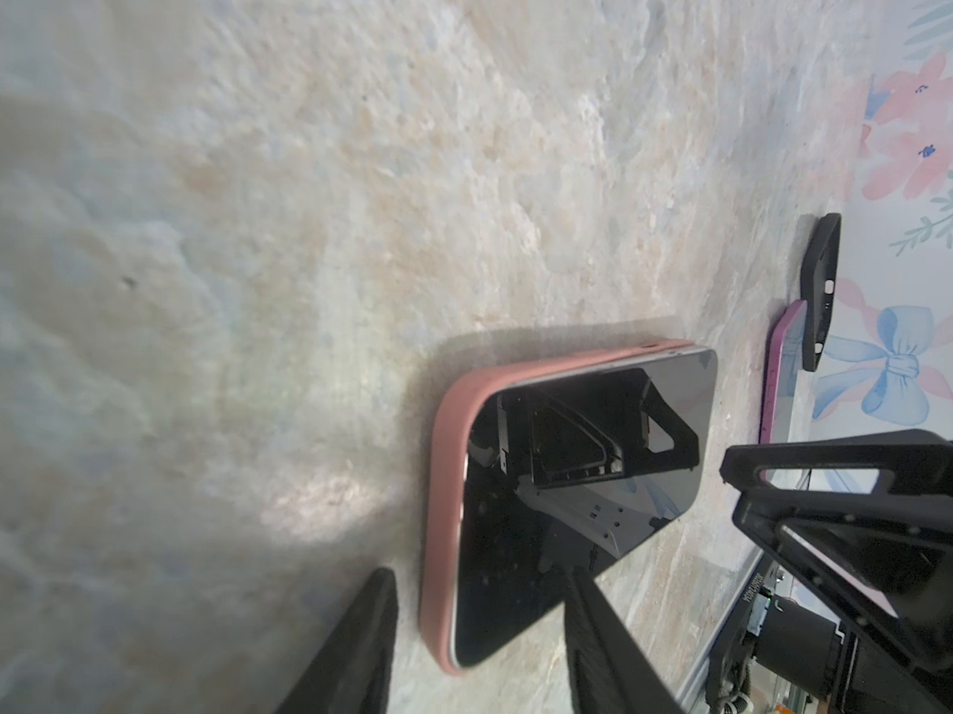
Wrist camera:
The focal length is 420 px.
From the current fingertip position, the pink phone case at (441,485) is reached by moving 0.3 inches to the left, 0.8 inches up and 0.4 inches forward.
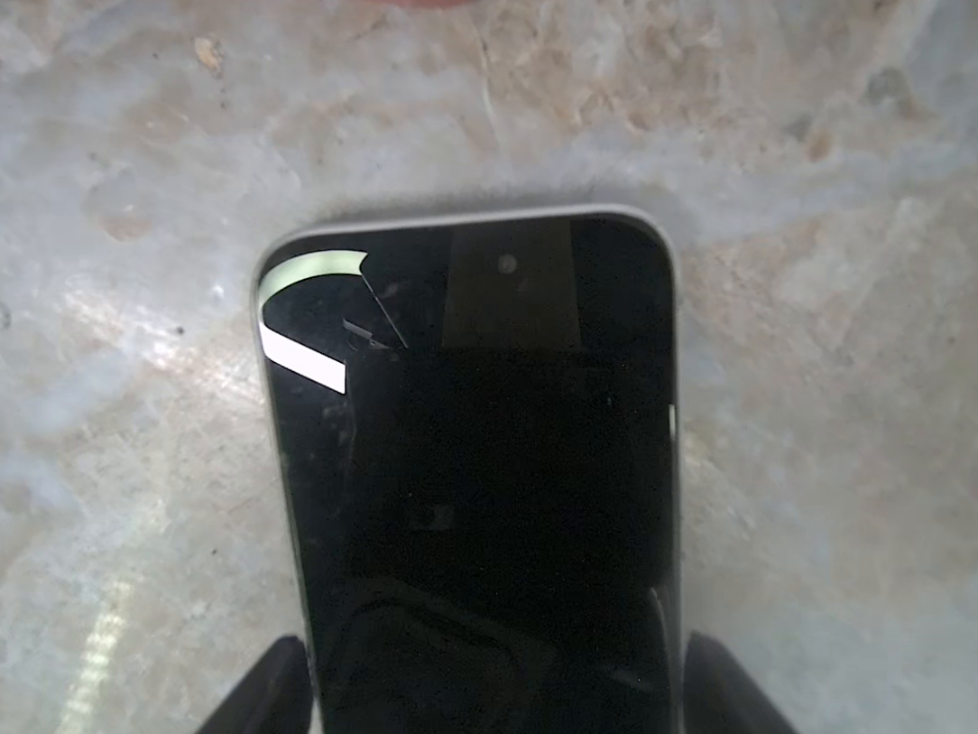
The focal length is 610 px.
From the current fingertip position, the phone at (480,438) is reached by moving 0.1 inches to the left, 1.0 inches up and 0.9 inches forward.
